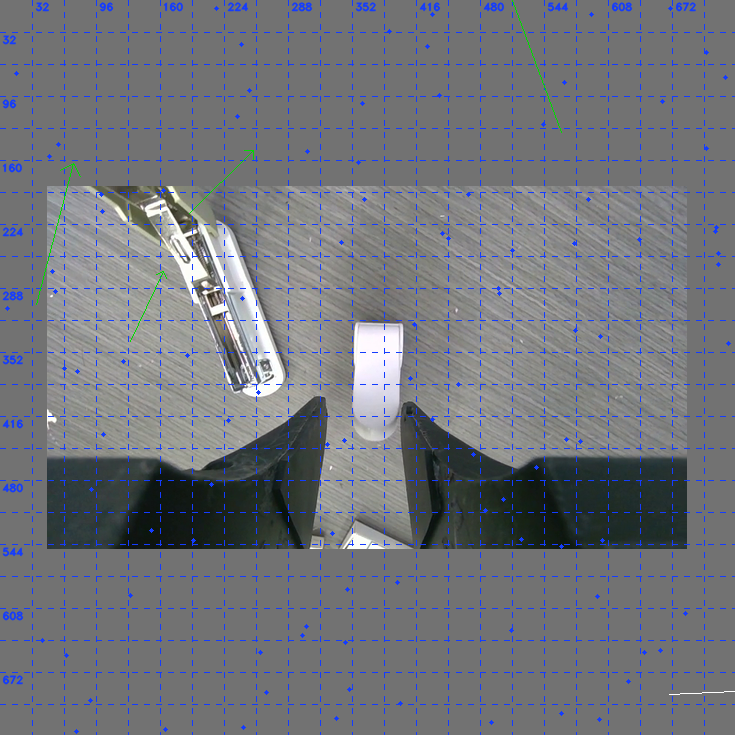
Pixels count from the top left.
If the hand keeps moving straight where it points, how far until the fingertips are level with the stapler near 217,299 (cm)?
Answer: 5.9 cm
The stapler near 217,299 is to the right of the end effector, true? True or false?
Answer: false
